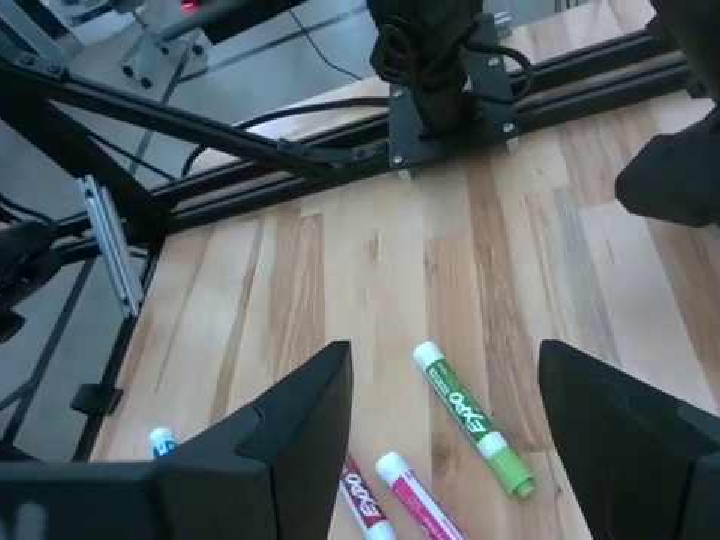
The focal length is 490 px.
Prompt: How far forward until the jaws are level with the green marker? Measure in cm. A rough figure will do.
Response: 16 centimetres.

